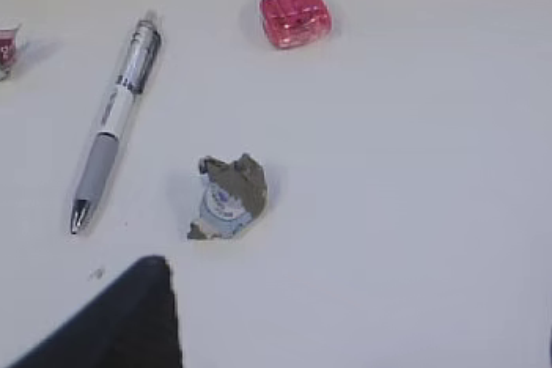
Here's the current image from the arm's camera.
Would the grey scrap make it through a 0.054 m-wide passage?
yep
